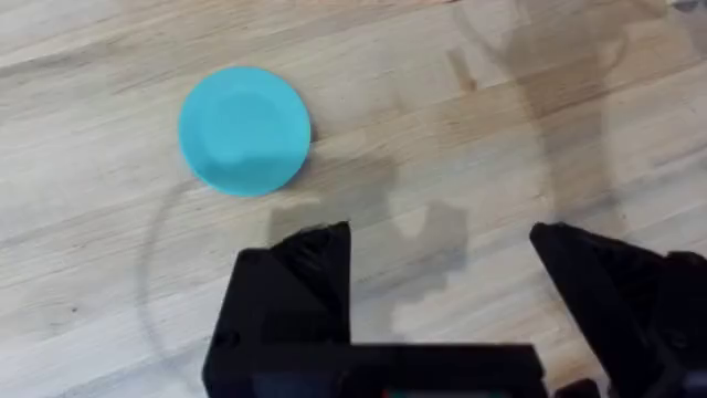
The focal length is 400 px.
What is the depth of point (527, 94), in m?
0.408
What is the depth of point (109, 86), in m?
0.351
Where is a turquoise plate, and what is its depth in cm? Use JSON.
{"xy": [244, 131], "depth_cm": 36.3}
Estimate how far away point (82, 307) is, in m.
0.349
